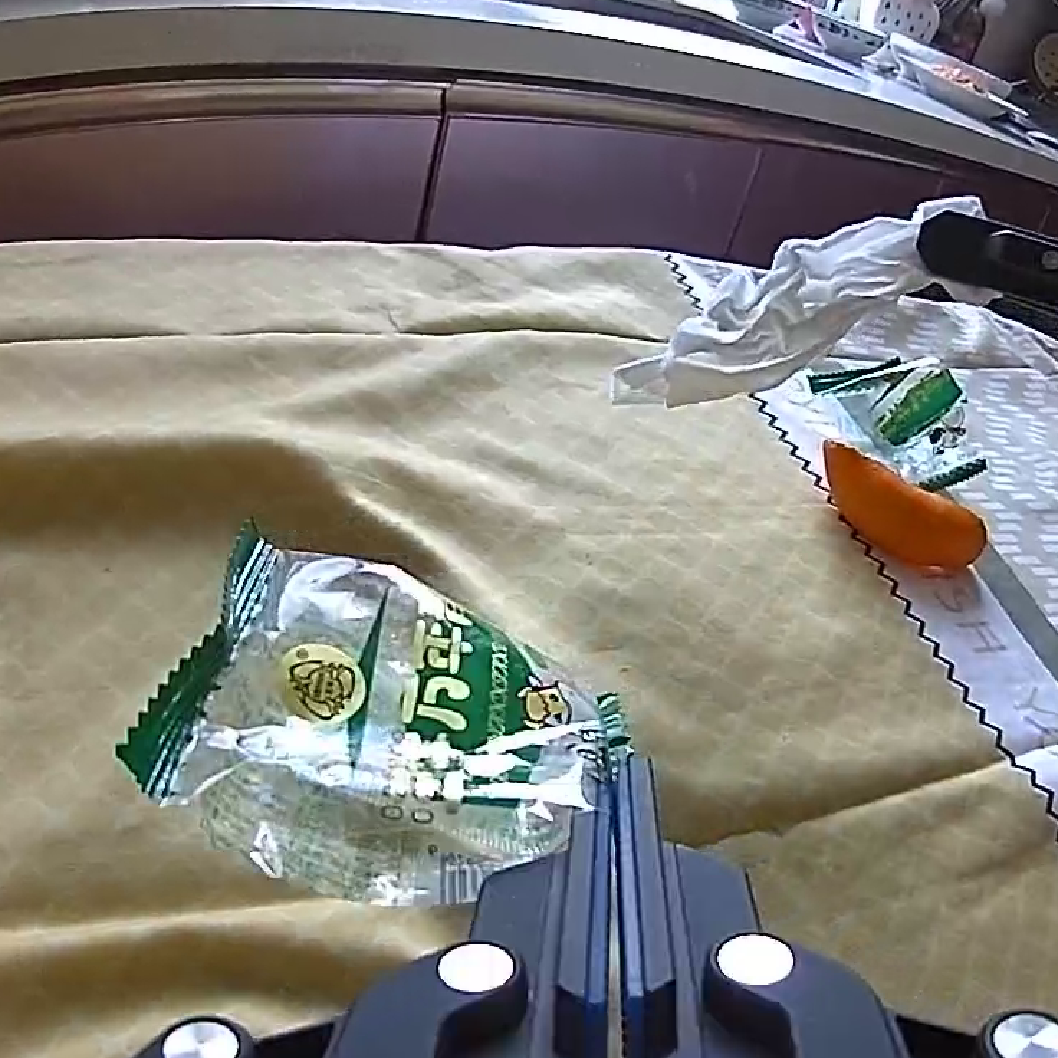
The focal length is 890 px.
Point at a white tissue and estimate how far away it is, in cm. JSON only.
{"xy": [782, 318], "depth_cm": 22.5}
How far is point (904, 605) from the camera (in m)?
0.298
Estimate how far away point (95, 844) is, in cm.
15.5
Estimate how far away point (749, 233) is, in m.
0.836
